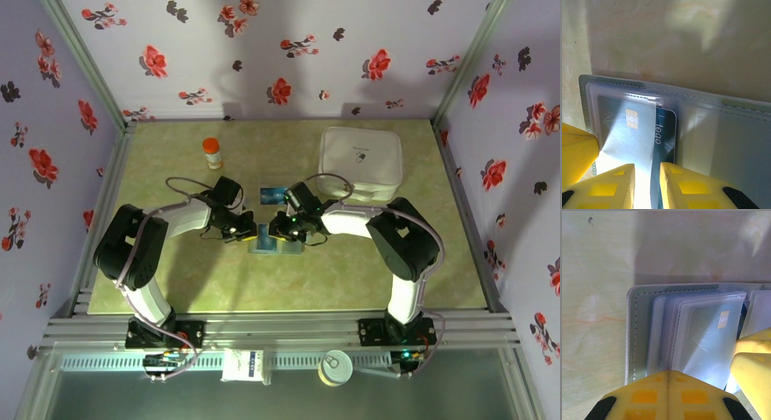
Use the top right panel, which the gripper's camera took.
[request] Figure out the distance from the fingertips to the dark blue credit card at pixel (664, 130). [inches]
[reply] 1.0 inches
